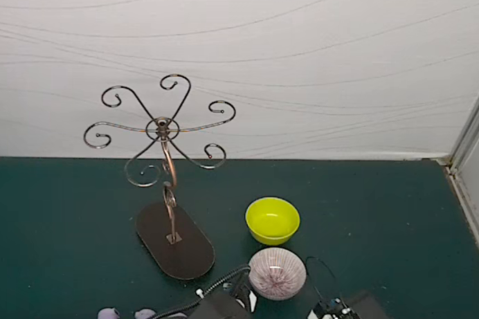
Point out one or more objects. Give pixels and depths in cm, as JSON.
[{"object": "lime green bowl", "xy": [272, 221], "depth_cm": 110.1}, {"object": "copper wire jewelry stand", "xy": [162, 126], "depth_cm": 83.8}]
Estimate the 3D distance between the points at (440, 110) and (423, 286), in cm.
42.9
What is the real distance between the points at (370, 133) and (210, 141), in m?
0.56
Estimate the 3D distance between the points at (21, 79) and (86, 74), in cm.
14.0
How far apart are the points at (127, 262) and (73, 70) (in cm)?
41.8
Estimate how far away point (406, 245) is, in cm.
111.0
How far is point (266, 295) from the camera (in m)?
0.98
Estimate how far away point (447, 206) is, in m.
1.17
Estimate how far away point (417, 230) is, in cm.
111.7
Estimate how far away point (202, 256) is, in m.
1.05
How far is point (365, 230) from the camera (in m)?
1.11
